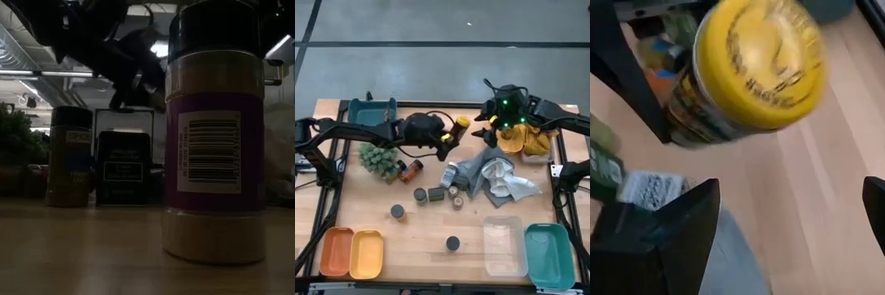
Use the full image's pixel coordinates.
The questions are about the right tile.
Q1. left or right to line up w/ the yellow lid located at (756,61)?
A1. left

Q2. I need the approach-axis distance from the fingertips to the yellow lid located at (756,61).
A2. 6 millimetres

